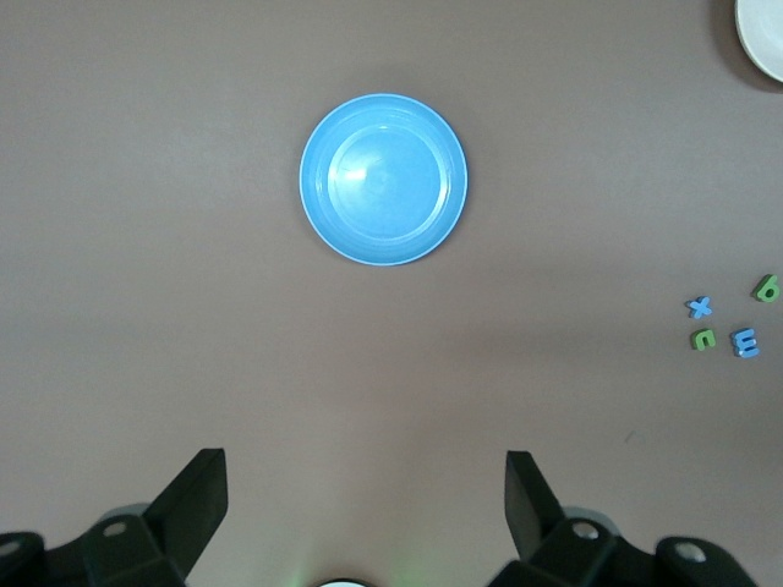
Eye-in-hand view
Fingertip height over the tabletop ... 17.9 inches.
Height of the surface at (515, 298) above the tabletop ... 0.0 inches.
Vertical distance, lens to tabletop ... 23.7 inches.
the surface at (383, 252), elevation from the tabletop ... 0.7 inches.
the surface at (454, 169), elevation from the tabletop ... 0.7 inches.
